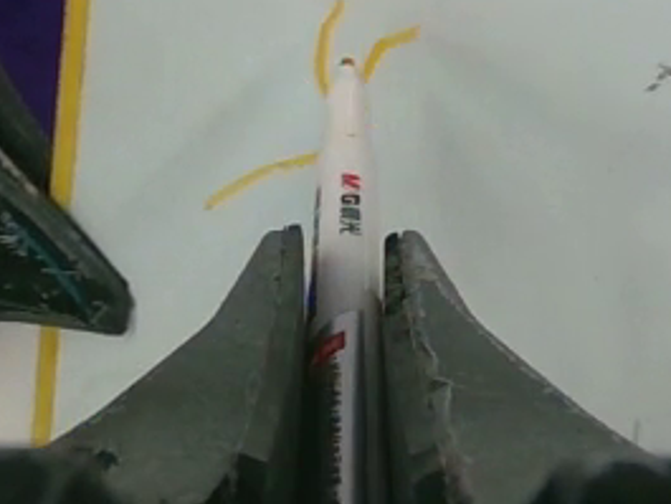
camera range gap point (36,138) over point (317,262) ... 14.7 centimeters
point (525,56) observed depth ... 21.9 centimeters
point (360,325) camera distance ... 12.6 centimeters
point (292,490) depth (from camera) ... 9.6 centimeters
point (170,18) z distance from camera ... 24.7 centimeters
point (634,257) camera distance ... 22.9 centimeters
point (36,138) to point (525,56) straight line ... 13.9 centimeters
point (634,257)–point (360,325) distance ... 11.9 centimeters
